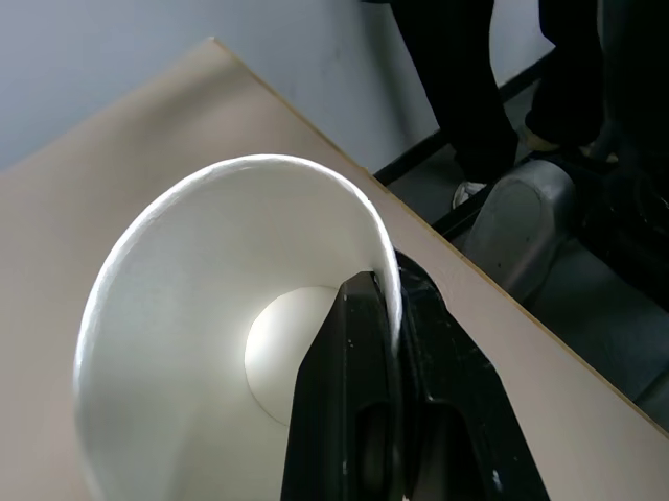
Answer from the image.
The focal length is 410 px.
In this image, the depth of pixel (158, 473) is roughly 86 millimetres.
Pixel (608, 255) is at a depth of 397 millimetres.
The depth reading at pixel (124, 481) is 78 millimetres.
